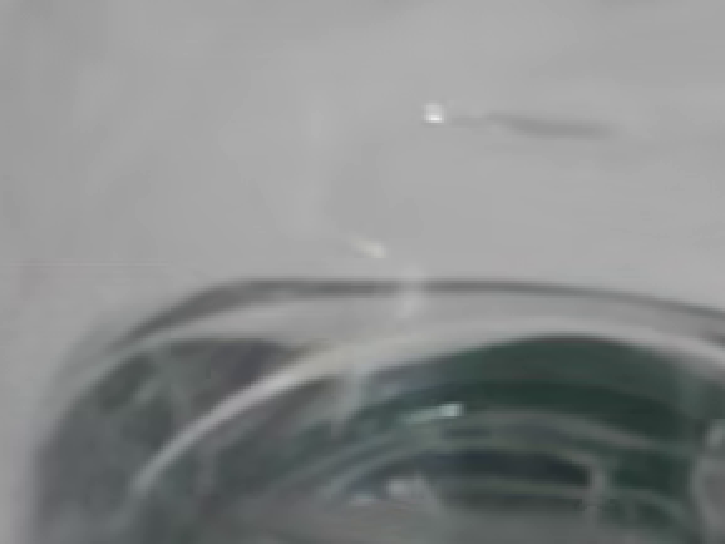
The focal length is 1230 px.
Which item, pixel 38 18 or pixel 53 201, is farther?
pixel 38 18

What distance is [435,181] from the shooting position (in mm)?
333

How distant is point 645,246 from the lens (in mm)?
304

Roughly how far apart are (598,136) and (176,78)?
127mm

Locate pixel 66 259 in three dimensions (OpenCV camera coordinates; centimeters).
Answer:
(-6.7, -0.3, 29.0)

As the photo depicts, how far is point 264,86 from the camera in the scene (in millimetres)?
376

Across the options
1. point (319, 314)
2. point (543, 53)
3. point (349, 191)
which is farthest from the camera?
point (543, 53)

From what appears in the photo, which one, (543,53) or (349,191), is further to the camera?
(543,53)

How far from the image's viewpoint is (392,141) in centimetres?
35.1

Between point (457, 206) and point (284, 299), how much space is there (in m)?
0.07

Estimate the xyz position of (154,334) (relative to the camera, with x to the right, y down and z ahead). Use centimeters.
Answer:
(-4.2, 1.3, 25.9)

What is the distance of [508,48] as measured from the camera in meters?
0.40

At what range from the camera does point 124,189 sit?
1.054 ft

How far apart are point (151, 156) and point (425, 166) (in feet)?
0.24

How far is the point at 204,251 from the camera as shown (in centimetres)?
29.5

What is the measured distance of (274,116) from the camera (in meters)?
0.36

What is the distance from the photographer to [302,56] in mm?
394

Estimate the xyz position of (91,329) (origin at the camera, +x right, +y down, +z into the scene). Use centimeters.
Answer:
(-5.5, 1.2, 26.1)

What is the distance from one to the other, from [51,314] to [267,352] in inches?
1.92

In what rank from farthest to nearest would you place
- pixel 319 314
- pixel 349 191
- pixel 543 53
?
pixel 543 53
pixel 349 191
pixel 319 314

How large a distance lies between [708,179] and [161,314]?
156 mm

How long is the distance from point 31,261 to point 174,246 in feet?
0.10
